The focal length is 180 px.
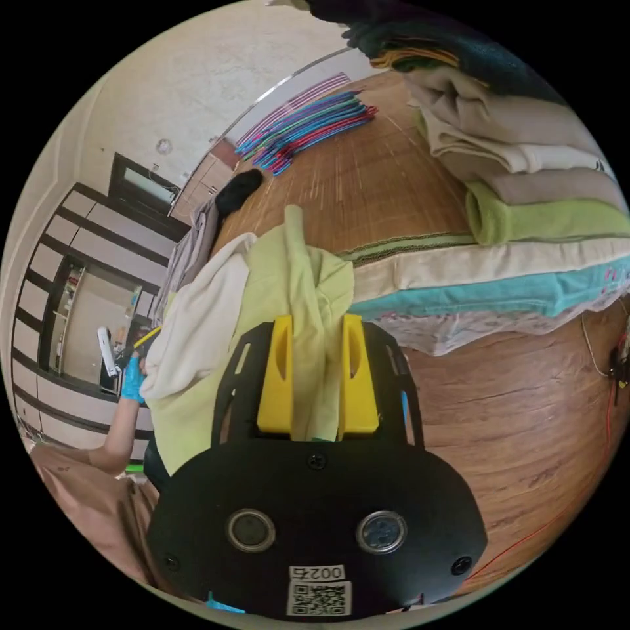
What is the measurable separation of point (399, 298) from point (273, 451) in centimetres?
17.4

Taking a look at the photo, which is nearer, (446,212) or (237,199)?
(446,212)

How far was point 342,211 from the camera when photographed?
24.2 cm

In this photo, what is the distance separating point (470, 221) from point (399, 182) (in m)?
0.12

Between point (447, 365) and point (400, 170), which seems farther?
point (447, 365)

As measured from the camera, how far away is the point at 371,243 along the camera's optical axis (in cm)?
19.8

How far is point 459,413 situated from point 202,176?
2.86m

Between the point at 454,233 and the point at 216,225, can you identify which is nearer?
the point at 454,233

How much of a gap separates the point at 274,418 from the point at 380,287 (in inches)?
6.29

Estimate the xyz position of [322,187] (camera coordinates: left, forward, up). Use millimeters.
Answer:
(-9, 297, 245)

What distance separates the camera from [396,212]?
19.1 cm

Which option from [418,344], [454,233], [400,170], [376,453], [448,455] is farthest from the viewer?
[448,455]

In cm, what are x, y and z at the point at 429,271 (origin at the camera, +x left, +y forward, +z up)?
(-10.8, 15.6, 4.5)

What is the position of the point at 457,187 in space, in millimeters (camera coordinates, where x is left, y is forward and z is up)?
(-170, 150, 158)

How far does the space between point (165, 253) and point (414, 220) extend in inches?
157.91

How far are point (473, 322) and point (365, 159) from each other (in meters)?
0.34

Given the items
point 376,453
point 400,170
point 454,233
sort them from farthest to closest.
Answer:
point 400,170 > point 454,233 > point 376,453

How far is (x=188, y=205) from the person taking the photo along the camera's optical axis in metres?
1.81

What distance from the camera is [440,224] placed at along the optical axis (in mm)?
157

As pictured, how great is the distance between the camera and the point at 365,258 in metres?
0.20

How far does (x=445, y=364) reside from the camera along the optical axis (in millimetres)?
590

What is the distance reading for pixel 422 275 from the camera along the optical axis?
0.519 ft

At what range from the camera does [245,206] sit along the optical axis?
1.726 ft
